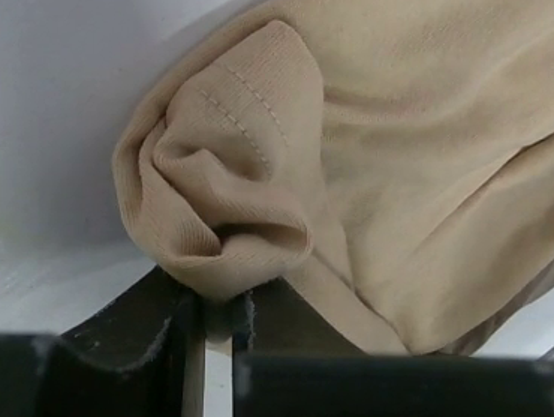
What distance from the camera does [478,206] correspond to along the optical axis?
0.198m

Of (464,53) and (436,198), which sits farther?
(436,198)

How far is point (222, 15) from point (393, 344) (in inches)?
5.87

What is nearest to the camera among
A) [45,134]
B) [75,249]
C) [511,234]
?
[45,134]

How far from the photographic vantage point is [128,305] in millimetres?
91

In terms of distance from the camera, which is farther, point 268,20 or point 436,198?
point 436,198

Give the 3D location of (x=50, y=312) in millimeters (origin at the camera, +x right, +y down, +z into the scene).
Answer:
(-57, 26, 145)

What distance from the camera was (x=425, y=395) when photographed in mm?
33

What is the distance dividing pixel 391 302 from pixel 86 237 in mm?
114

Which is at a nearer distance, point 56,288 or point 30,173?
point 30,173

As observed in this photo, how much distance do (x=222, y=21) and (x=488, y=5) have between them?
0.070 metres

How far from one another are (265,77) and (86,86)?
0.119 feet

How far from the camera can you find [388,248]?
0.611ft

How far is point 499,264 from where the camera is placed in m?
0.224

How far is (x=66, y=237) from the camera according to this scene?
0.133m

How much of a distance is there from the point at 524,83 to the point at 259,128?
90 mm

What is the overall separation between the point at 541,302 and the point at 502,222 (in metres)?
0.130

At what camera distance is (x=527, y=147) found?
7.85 inches

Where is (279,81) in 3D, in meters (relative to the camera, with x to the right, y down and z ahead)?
(0.000, -0.027, 0.121)

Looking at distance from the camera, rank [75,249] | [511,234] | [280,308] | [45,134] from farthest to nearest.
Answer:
[511,234] > [75,249] > [45,134] > [280,308]

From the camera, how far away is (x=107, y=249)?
0.142m

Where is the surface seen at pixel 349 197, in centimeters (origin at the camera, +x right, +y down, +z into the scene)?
(2.0, -0.3, 16.5)

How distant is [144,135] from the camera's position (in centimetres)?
12.3
